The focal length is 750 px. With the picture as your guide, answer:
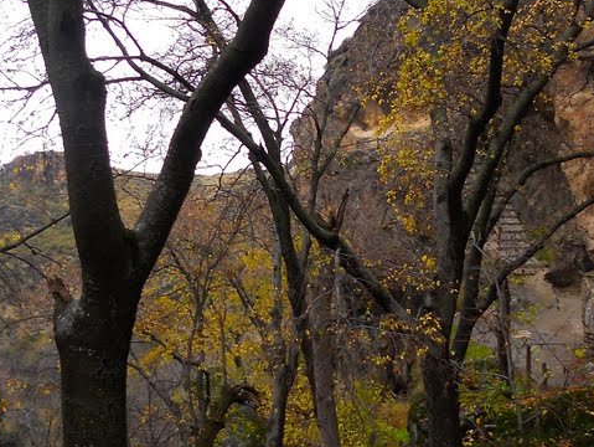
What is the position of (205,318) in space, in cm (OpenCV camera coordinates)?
(-175, 179, 1445)

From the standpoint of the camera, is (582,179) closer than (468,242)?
No

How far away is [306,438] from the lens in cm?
1436

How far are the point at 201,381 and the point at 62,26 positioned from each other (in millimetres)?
9661

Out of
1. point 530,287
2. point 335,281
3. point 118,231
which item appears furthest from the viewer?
point 530,287

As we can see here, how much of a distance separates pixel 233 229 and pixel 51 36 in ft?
27.4

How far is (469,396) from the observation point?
961cm

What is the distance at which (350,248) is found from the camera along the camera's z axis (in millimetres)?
7689

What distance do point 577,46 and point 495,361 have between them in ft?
20.6

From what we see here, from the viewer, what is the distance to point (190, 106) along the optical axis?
4157 mm

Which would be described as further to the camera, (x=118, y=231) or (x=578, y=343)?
(x=578, y=343)

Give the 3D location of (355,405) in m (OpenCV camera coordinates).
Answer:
(1.06, 3.26, 13.73)

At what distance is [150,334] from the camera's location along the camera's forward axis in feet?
43.9

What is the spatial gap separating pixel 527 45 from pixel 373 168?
7.94 metres

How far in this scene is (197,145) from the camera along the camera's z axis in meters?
4.18

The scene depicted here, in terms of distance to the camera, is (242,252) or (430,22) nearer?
(430,22)

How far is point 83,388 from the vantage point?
3.81 metres

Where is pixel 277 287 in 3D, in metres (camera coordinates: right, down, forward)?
(-0.31, 0.99, 11.83)

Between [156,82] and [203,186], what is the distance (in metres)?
4.24

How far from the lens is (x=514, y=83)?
8926 millimetres

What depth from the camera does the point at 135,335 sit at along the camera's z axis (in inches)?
597

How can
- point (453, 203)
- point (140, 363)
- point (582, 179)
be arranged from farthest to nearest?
point (582, 179)
point (140, 363)
point (453, 203)

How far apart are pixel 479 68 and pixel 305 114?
3.70 m
